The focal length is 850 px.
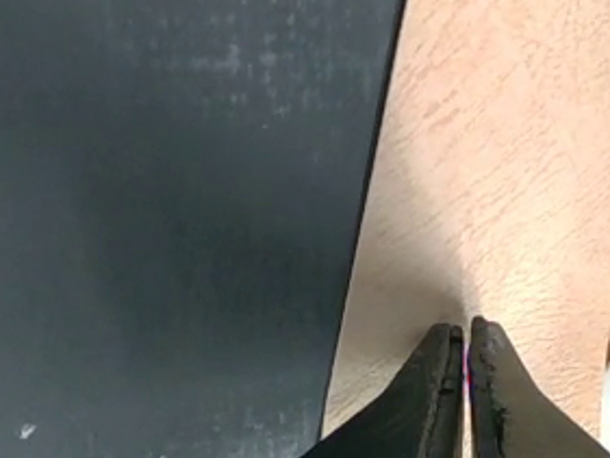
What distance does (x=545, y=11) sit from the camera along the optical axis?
0.416ft

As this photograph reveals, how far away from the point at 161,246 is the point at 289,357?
30mm

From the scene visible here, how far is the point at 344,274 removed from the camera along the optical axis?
13.3 centimetres

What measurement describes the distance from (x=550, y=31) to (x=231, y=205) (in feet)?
0.184

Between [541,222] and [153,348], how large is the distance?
0.069m

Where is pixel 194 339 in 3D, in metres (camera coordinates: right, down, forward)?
(-0.015, 0.016, 0.127)

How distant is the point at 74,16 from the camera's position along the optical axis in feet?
0.332

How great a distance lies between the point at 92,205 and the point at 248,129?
0.072 ft

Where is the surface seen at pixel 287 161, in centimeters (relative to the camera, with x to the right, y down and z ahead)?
(-0.2, -0.9, 12.0)

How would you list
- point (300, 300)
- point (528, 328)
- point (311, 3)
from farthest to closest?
point (528, 328) → point (300, 300) → point (311, 3)

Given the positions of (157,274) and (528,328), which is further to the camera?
(528,328)

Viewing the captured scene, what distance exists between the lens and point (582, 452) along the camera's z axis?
0.084m

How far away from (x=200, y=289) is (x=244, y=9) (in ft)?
0.130

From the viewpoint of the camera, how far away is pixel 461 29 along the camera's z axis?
0.400ft

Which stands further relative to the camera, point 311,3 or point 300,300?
point 300,300

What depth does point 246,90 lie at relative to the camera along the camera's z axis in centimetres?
11.3

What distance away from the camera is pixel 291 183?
0.401ft

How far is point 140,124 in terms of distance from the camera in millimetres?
110

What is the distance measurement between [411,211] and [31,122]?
0.056 metres

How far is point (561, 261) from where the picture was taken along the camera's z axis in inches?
6.01

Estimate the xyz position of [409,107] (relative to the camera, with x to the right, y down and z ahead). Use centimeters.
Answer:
(1.5, -1.8, 12.4)

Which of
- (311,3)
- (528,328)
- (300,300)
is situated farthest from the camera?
(528,328)

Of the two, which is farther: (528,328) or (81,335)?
(528,328)
